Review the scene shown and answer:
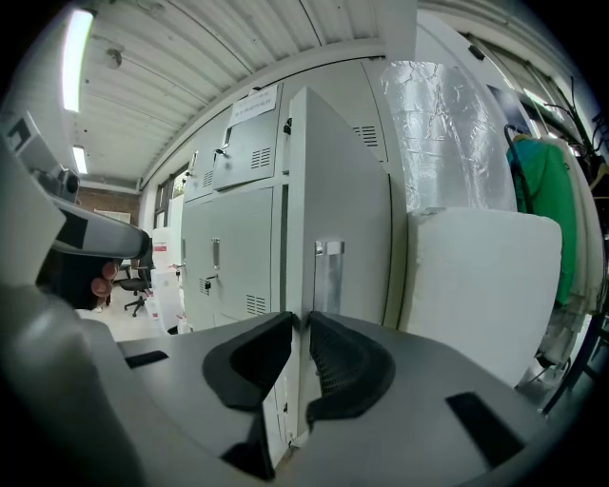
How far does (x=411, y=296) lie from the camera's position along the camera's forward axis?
0.215 m

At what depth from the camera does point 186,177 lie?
1.917ft

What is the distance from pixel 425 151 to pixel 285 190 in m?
0.406

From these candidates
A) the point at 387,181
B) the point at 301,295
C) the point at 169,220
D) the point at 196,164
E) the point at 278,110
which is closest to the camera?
the point at 301,295

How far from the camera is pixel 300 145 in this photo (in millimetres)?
109

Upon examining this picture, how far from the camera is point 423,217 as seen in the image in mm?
202

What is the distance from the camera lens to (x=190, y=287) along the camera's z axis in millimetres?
555

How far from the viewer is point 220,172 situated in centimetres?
45.9

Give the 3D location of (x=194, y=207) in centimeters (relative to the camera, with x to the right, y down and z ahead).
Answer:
(-47.9, -14.5, 53.9)

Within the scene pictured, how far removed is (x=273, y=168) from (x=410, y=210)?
36.4 cm

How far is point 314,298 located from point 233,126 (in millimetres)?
666

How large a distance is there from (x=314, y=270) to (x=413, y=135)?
1.563ft

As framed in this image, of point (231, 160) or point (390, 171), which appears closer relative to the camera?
point (390, 171)

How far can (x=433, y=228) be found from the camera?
0.194 m

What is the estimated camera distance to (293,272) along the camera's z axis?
10.9cm

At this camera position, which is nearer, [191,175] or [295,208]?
[295,208]

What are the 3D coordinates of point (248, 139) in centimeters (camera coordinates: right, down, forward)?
(-18.6, -35.0, 41.7)
